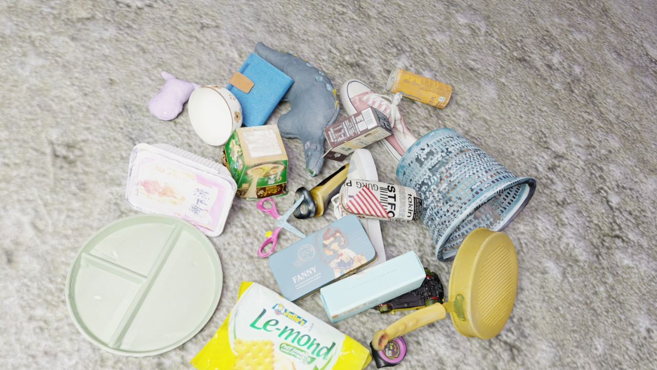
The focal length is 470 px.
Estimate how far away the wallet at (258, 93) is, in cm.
94.5
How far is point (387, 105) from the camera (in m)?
0.979
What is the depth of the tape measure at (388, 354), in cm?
79.3
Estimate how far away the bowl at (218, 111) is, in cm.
89.6
